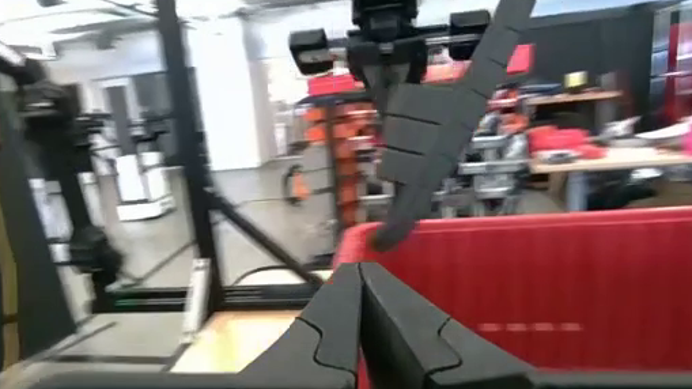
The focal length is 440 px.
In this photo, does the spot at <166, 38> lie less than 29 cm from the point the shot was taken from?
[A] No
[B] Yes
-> A
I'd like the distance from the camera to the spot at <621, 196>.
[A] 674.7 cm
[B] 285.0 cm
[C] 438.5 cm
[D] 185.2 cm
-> B
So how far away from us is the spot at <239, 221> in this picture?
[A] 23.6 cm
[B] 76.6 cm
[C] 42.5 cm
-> B
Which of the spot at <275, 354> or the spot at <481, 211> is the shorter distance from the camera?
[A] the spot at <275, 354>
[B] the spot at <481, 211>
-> A
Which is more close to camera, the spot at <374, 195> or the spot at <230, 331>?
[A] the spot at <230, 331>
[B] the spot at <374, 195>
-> A
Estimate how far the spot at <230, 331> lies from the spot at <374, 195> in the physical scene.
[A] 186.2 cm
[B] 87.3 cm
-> A
